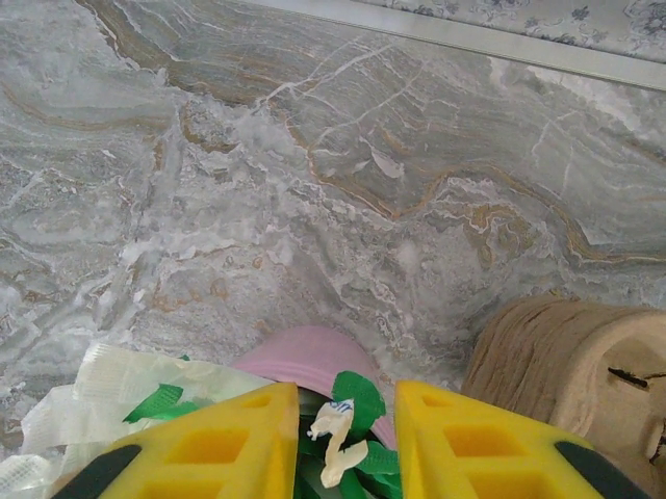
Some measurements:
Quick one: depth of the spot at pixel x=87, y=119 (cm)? 31.9 centimetres
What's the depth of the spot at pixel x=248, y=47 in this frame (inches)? 12.6 inches
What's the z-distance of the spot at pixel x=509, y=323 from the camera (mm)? 229 millimetres
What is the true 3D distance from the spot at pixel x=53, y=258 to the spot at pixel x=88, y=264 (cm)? 2.9 centimetres
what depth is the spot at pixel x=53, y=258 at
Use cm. 30.9 centimetres
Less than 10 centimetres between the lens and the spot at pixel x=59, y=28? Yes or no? no
